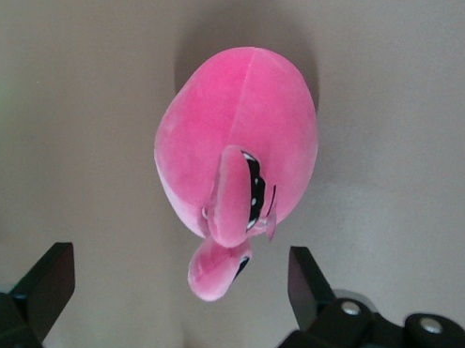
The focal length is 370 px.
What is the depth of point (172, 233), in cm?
50.6
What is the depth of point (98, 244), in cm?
57.1
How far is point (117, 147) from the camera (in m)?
0.48
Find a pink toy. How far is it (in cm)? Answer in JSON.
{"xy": [236, 143], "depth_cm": 26.0}
